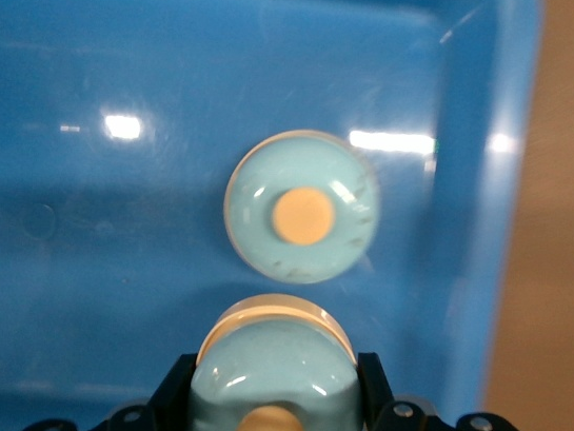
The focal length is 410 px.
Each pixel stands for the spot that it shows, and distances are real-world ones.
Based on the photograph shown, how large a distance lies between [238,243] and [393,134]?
0.08m

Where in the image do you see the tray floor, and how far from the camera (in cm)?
(70, 177), 18.4 cm

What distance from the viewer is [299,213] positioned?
139 millimetres

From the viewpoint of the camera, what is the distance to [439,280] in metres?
0.17

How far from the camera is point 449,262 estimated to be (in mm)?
164

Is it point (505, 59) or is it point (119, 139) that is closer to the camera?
point (505, 59)

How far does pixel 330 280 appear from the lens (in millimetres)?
186

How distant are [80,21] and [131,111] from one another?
0.04m

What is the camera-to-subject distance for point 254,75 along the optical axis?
17.8cm

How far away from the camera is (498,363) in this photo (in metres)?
0.19

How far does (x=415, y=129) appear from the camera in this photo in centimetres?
17.9

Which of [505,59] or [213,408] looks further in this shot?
[505,59]

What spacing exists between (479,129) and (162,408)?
14.6 centimetres

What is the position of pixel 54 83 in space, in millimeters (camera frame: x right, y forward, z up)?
(-101, 181, 57)

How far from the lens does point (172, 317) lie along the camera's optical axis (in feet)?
0.62

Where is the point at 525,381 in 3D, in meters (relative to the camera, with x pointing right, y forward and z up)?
(0.117, 0.192, -0.082)

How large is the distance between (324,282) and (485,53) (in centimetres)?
11.5

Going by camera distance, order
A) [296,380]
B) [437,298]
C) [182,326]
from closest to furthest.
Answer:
[296,380] < [437,298] < [182,326]

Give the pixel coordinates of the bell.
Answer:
(277,378)
